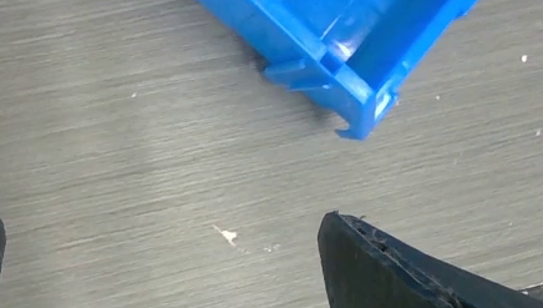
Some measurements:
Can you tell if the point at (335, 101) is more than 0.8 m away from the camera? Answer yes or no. No.
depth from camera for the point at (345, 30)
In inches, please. ~16.6 in.
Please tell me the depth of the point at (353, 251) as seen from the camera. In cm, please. ~12.7 cm.
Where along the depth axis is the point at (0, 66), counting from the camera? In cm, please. ~35.2 cm.
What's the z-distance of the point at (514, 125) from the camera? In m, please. ~0.475 m.
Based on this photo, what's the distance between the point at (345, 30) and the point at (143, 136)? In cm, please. ~17.2 cm.
